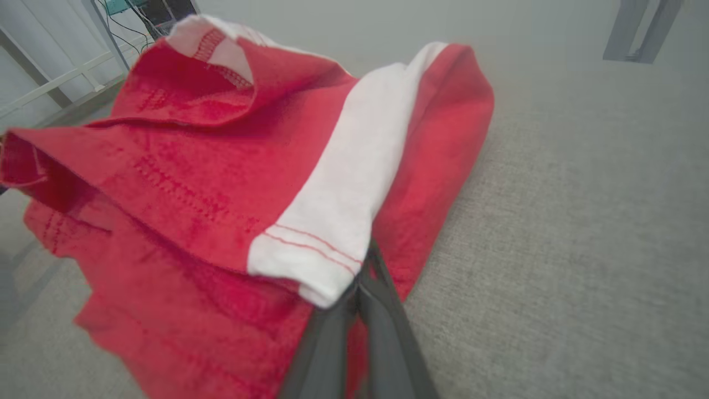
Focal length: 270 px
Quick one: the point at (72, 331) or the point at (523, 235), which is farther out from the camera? The point at (72, 331)
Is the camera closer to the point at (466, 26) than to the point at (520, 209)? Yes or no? No
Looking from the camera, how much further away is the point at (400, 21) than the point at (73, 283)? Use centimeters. 35.7 cm
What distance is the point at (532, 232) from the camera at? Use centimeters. 11.6 cm
